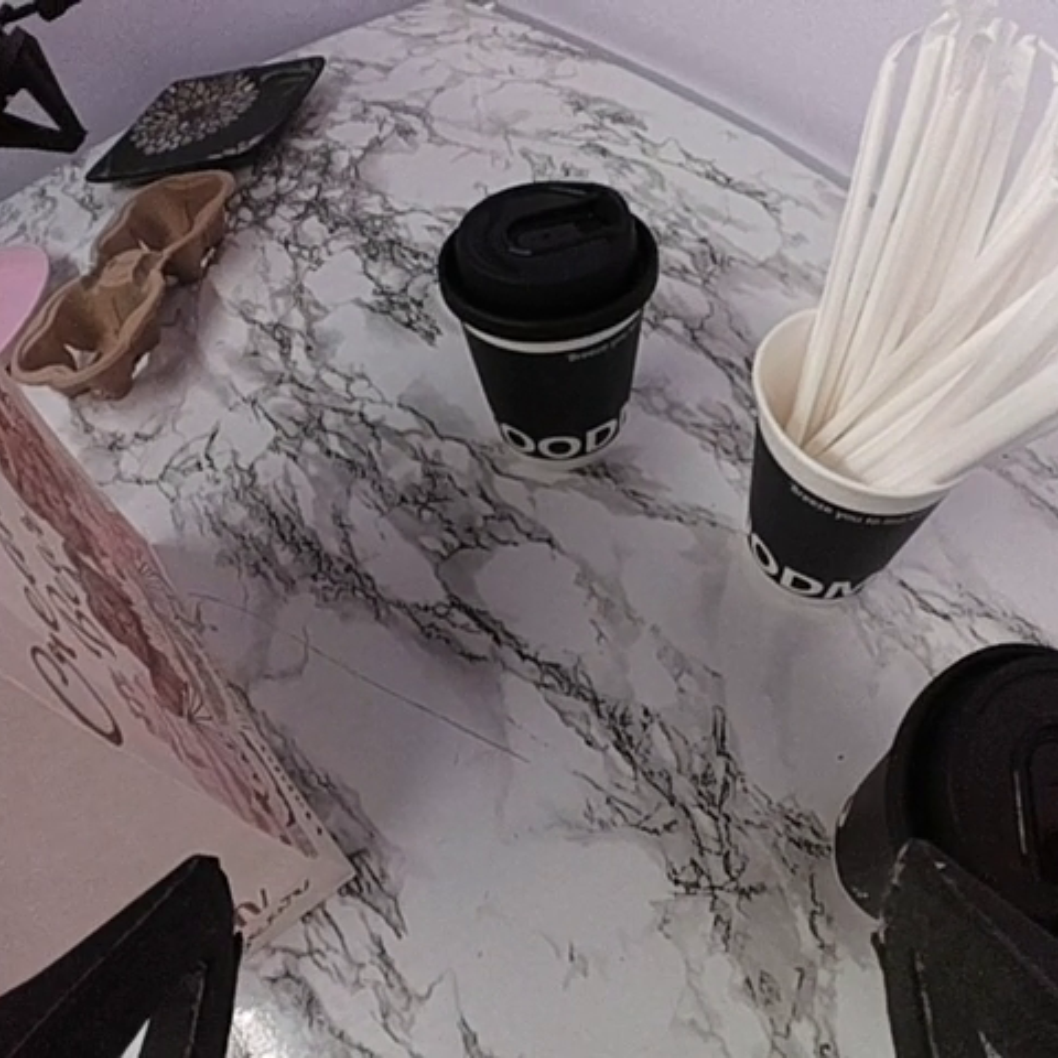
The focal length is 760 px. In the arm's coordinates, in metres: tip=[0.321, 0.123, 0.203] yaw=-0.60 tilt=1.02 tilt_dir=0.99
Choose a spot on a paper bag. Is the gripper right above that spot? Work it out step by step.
Paper bag: pixel (58, 743)
Spot straight below the gripper: (579, 940)
Offset right in the image ≈ -0.090 m
Offset up in the image ≈ 0.021 m
Image right, in the arm's axes = (cos(yaw), sin(yaw)) = (cos(-0.60), sin(-0.60)) = (0.825, -0.565)
Image up, in the arm's axes = (-sin(yaw), cos(yaw)) = (0.565, 0.825)
Move = offset right × image right + offset up × image up = -0.090 × (0.825, -0.565) + 0.021 × (0.565, 0.825) = (-0.062, 0.068) m
Target = tip + move = (0.321, 0.123) + (-0.062, 0.068) = (0.259, 0.191) m
Length of the move = √((-0.062)² + 0.068²) = 0.092 m
Lined up (within 0.02 m)? 0.092 ≥ 0.02, so no
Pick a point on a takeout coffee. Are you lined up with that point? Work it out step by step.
Takeout coffee: pixel (549, 270)
Spot straight below the gripper: (579, 940)
Offset right in the image ≈ -0.002 m
Offset up in the image ≈ 0.218 m
Image right, in the arm's axes = (cos(yaw), sin(yaw)) = (cos(-0.60), sin(-0.60)) = (0.825, -0.565)
Image up, in the arm's axes = (-sin(yaw), cos(yaw)) = (0.565, 0.825)
Move = offset right × image right + offset up × image up = -0.002 × (0.825, -0.565) + 0.218 × (0.565, 0.825) = (0.122, 0.181) m
Target = tip + move = (0.321, 0.123) + (0.122, 0.181) = (0.443, 0.304) m
Length of the move = √(0.122² + 0.181²) = 0.218 m
Lined up (within 0.02 m)? 0.218 ≥ 0.02, so no
